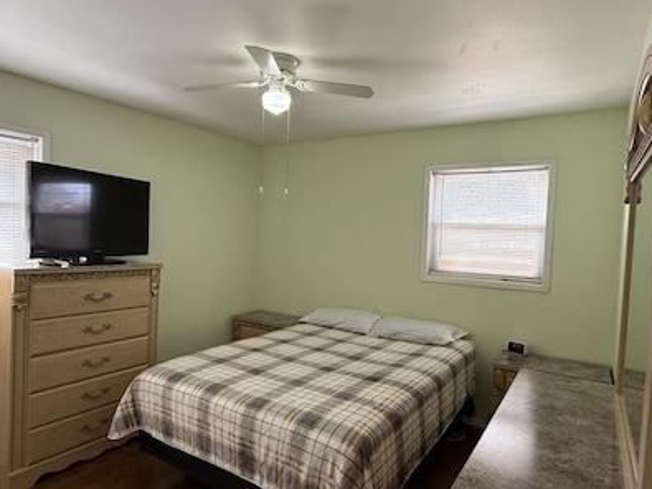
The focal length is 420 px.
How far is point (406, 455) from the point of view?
2155mm

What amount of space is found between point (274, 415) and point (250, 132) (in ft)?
9.45

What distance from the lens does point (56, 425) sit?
258cm

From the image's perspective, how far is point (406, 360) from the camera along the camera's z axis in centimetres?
290

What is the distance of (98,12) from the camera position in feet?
6.35

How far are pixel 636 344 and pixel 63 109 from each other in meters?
3.53

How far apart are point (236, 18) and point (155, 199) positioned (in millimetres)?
2071

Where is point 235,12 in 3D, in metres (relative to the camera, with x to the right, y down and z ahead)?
(-0.40, -1.02, 1.87)

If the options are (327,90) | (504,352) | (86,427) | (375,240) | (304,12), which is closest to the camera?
(304,12)

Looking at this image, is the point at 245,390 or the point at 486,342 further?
the point at 486,342

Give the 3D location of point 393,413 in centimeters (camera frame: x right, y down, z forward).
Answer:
(35, 87, 213)

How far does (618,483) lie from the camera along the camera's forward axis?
1308 millimetres

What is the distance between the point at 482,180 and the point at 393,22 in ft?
6.39

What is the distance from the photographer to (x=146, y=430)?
2.43 m

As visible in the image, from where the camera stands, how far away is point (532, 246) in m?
3.28

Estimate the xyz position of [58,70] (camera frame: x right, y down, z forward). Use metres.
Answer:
(-1.65, -1.07, 2.64)

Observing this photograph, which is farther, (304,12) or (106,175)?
(106,175)

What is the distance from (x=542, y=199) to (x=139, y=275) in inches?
121

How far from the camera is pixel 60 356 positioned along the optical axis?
102 inches

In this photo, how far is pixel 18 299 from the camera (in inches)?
93.8

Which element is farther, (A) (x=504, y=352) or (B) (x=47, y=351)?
(A) (x=504, y=352)

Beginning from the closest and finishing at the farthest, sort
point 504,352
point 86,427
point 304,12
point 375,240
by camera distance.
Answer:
point 304,12 < point 86,427 < point 504,352 < point 375,240

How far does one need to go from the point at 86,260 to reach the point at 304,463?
6.82 ft
